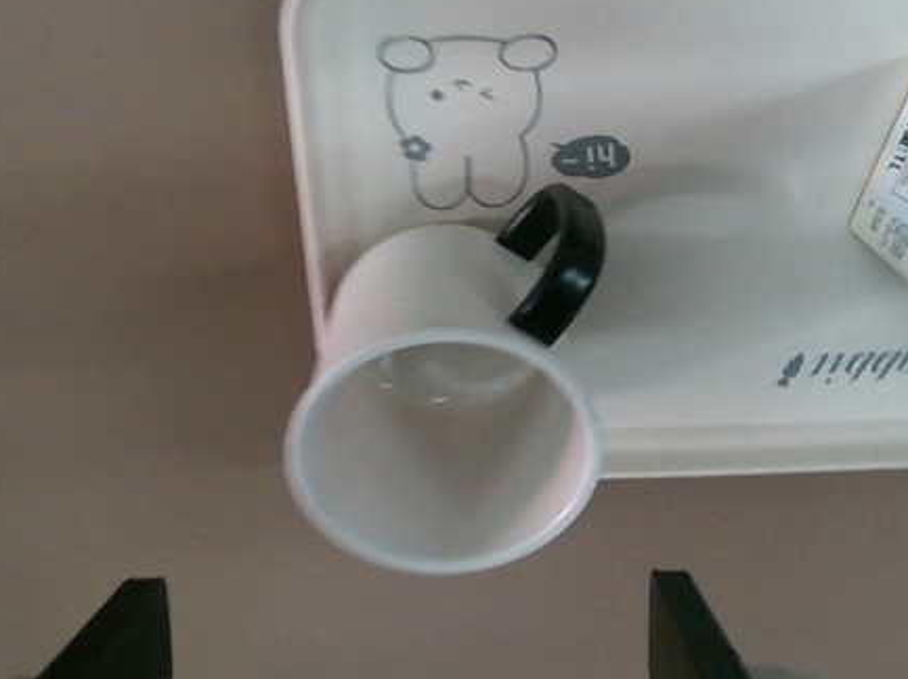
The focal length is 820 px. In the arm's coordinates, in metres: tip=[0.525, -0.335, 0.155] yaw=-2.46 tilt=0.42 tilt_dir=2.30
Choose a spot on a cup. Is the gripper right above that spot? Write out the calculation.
Cup: at (441, 445)
Spot straight below the gripper: (427, 240)
Offset right in the picture ~ 0.003 m
Offset up in the picture ~ -0.076 m
Picture right, in the arm's axes = (cos(yaw), sin(yaw)) = (cos(-2.46), sin(-2.46)) = (-0.777, -0.630)
Picture up, in the arm's axes = (-sin(yaw), cos(yaw)) = (0.630, -0.777)
Move = offset right * picture right + offset up * picture up = 0.003 * (-0.777, -0.630) + (-0.076) * (0.630, -0.777) = (-0.050, 0.057) m
Goal = tip + move = (0.525, -0.335) + (-0.050, 0.057) = (0.475, -0.278) m
Distance to move = sqrt((-0.050)**2 + 0.057**2) = 0.076 m
Lined up (within 0.02 m)? 0.076 >= 0.02, so no
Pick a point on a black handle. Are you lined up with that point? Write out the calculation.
Black handle: at (558, 263)
Spot straight below the gripper: (427, 240)
Offset right in the picture ~ 0.039 m
Offset up in the picture ~ 0.025 m (as if seen from straight overhead; perspective puts the point's pixel below the landing spot)
Picture right, in the arm's axes = (cos(yaw), sin(yaw)) = (cos(-2.46), sin(-2.46)) = (-0.777, -0.630)
Picture up, in the arm's axes = (-sin(yaw), cos(yaw)) = (0.630, -0.777)
Move = offset right * picture right + offset up * picture up = 0.039 * (-0.777, -0.630) + 0.025 * (0.630, -0.777) = (-0.015, -0.044) m
Goal = tip + move = (0.525, -0.335) + (-0.015, -0.044) = (0.510, -0.379) m
Distance to move = sqrt((-0.015)**2 + (-0.044)**2) = 0.046 m
Lined up (within 0.02 m)? 0.046 >= 0.02, so no
